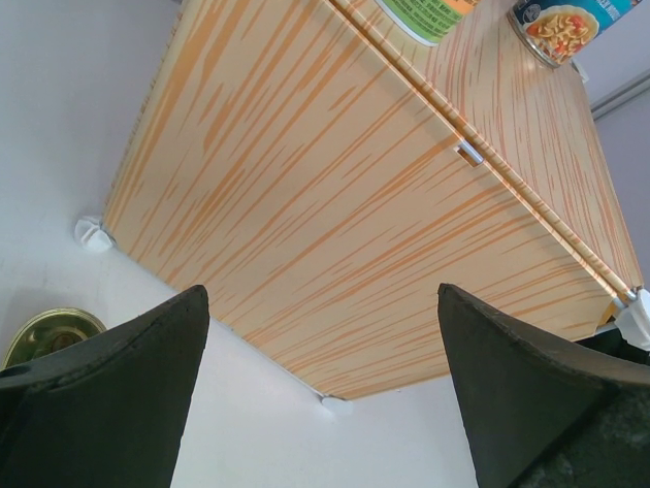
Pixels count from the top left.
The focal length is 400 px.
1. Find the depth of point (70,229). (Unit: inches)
14.4 inches
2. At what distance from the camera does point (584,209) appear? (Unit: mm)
254 millimeters
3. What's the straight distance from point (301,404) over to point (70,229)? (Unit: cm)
28.6 centimeters
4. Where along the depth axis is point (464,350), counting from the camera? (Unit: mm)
120 millimeters
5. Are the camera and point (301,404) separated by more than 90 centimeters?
no
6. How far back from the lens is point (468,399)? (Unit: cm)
11.7 centimeters
